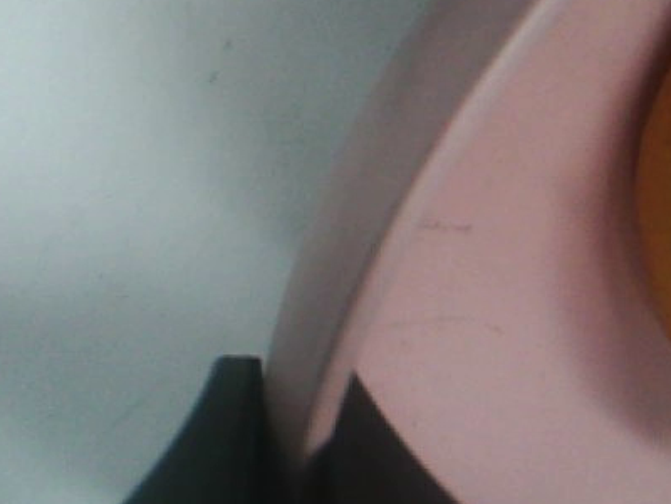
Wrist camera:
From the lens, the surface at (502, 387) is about 14cm away.
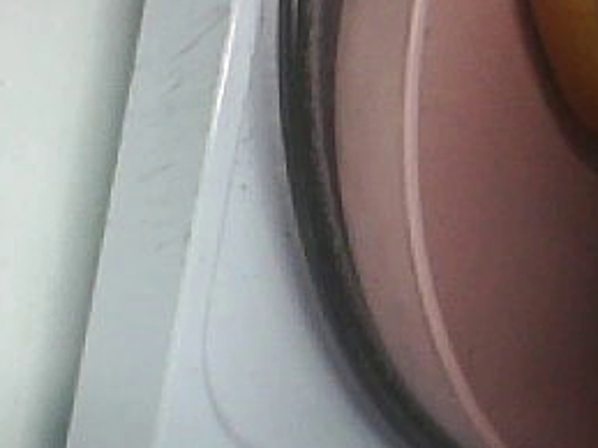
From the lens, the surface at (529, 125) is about 28cm away.
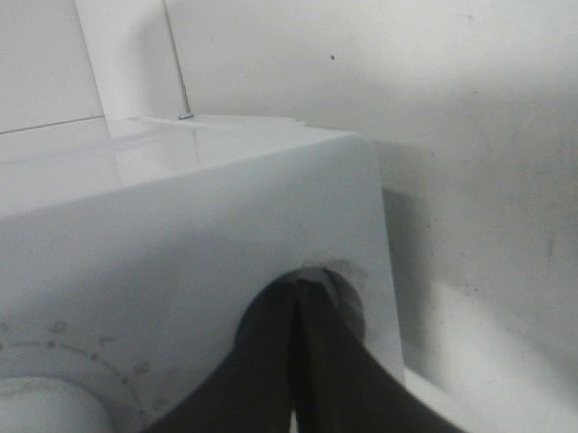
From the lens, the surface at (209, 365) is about 11cm away.
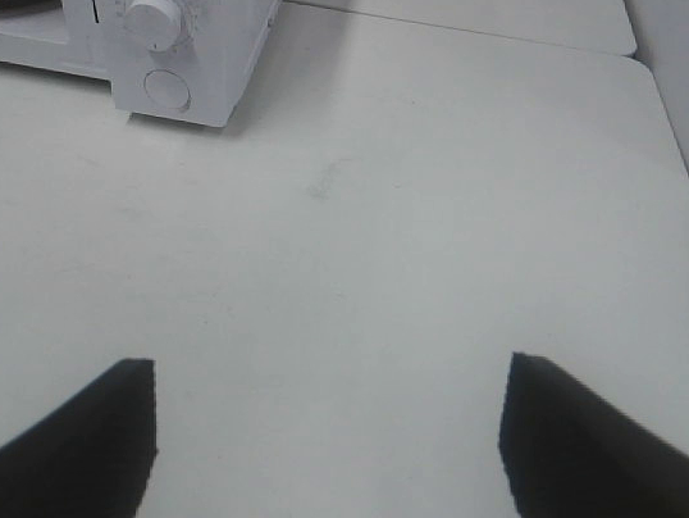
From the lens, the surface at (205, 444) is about 37cm away.
